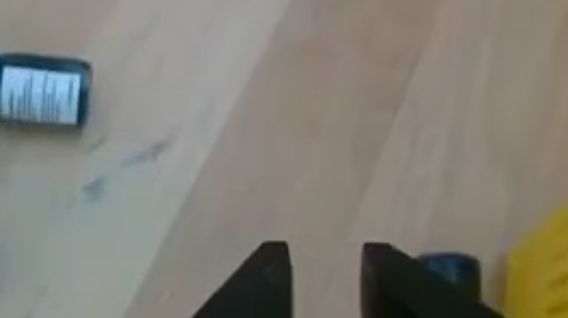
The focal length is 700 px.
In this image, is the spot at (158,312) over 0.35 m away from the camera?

no

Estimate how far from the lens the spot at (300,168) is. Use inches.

8.3 in

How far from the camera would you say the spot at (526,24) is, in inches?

10.1 in

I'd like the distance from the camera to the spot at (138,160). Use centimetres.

19.7 cm

